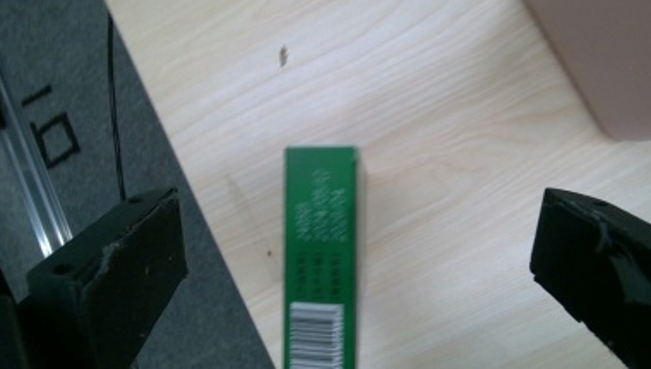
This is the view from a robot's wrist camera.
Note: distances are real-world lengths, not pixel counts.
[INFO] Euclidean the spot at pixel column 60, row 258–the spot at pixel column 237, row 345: 38.3 inches
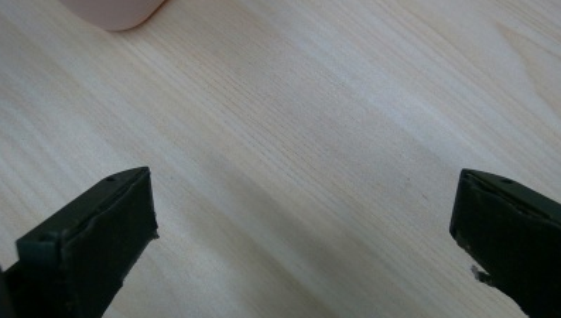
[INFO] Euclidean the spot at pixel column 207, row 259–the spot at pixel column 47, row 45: 5.1 inches
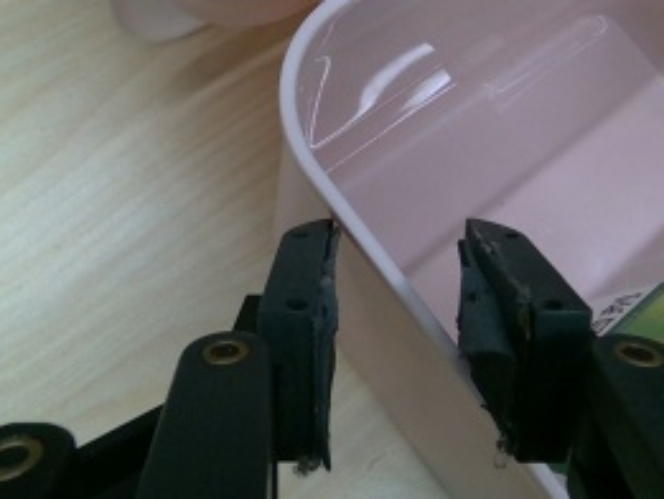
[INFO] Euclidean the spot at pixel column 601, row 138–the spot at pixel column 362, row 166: 4.6 inches
